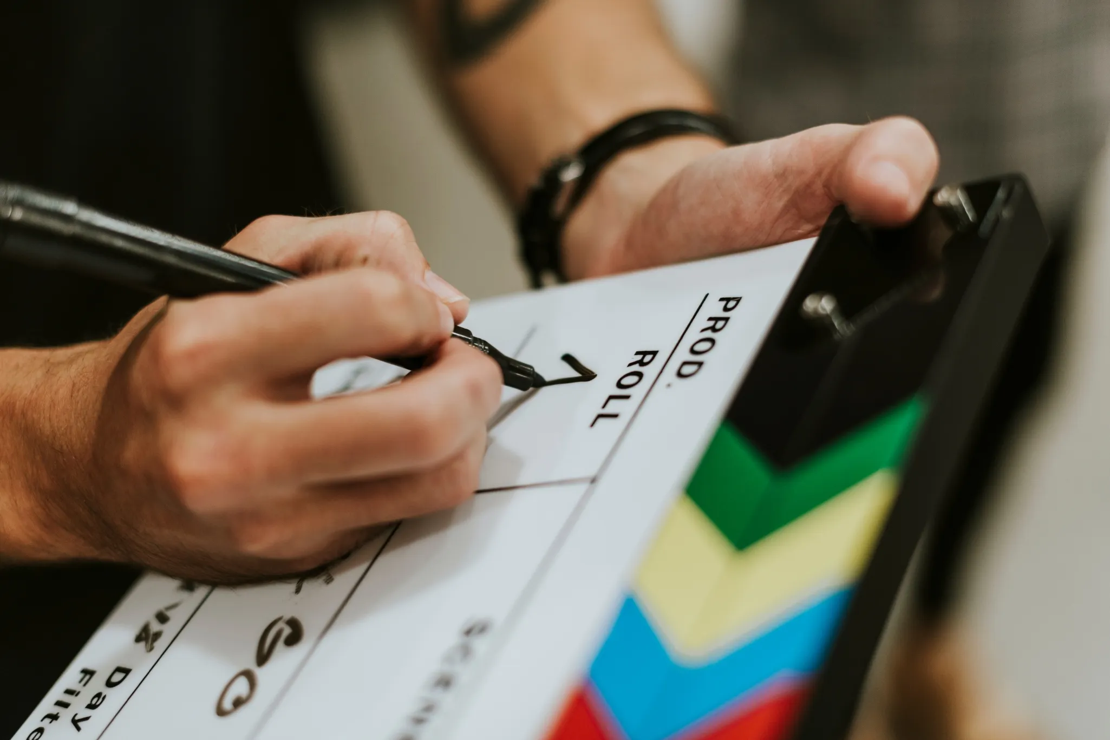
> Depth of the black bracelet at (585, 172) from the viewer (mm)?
approx. 314 millimeters
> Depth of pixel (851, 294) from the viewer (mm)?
approx. 185 millimeters
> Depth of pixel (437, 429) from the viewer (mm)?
approx. 172 millimeters
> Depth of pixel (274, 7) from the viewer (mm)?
approx. 407 millimeters
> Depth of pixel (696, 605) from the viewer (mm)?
approx. 156 millimeters
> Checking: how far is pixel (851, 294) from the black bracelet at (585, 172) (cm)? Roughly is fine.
approx. 14 centimeters
